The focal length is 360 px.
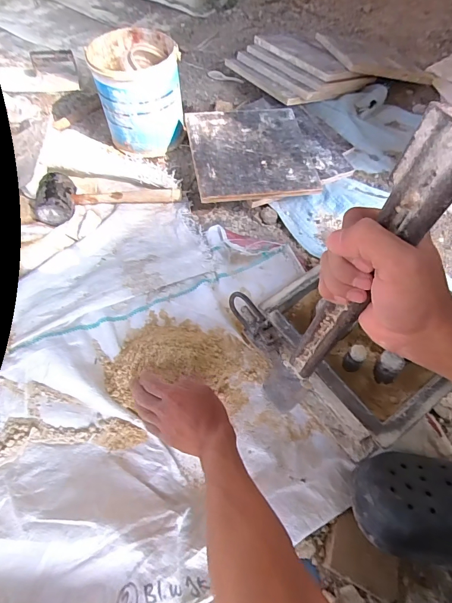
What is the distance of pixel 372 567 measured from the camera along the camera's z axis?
44.4 cm

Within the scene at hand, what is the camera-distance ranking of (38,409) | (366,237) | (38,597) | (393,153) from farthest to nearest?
(393,153)
(38,409)
(38,597)
(366,237)

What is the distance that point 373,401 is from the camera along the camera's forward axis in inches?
19.38

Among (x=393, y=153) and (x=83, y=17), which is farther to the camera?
(x=83, y=17)

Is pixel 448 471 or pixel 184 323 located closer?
pixel 448 471

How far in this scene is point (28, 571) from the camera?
429mm

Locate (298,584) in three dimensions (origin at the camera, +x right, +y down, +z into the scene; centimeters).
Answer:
(4.7, 18.1, 23.0)

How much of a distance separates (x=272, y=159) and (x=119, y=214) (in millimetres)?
332

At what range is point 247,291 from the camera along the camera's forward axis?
67.1 centimetres

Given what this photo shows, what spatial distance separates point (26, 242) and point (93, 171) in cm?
20.0

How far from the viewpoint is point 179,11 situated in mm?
1155

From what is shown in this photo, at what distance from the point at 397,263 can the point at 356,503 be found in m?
0.35

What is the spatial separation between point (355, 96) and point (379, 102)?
68mm

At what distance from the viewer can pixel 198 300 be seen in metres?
0.64

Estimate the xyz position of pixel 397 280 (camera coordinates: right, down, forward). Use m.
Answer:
(0.103, -0.012, 0.217)

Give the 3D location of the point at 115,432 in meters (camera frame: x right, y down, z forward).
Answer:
(-0.164, 0.193, 0.532)

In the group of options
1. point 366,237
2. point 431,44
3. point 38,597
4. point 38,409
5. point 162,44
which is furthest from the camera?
point 431,44

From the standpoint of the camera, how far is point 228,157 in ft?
2.40

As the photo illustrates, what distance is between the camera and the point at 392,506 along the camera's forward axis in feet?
1.37

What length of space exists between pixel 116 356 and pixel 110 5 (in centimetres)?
122.1

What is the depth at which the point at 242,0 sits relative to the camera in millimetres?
1172

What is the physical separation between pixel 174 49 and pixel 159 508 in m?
0.79

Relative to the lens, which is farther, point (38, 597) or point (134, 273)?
point (134, 273)
